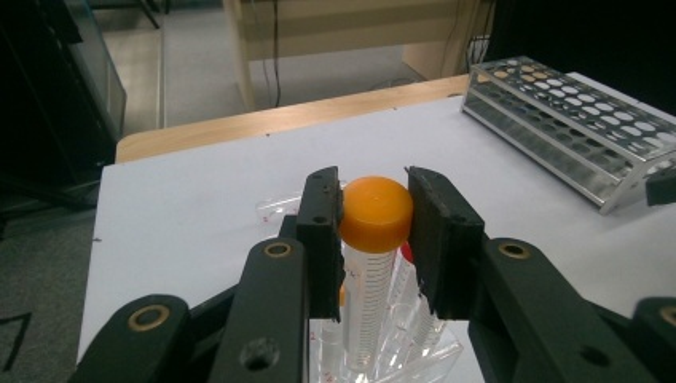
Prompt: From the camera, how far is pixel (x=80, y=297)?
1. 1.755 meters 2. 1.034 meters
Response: 2

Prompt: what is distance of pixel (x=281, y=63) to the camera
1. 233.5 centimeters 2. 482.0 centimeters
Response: 1

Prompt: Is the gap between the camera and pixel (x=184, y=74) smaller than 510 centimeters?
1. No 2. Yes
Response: 2

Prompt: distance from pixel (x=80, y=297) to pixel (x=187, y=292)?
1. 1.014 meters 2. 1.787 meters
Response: 1

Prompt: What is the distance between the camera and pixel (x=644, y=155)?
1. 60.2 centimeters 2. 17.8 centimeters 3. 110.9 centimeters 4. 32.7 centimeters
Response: 4

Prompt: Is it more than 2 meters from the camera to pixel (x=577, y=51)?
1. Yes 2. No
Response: 2

